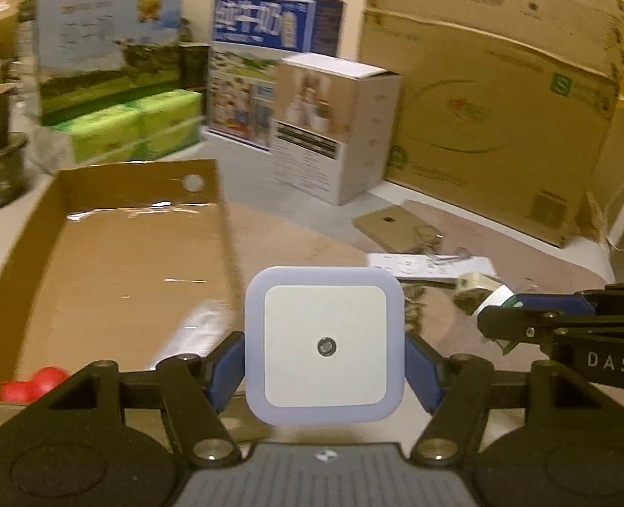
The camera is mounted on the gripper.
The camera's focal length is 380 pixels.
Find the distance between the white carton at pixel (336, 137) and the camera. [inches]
18.9 inches.

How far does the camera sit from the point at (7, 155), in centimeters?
41.2 centimeters.

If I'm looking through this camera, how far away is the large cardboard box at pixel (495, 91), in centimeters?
45.9 centimeters.

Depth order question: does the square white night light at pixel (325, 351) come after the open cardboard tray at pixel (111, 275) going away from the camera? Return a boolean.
False

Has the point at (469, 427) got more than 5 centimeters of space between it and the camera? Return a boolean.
True

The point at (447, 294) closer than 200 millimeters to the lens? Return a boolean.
False

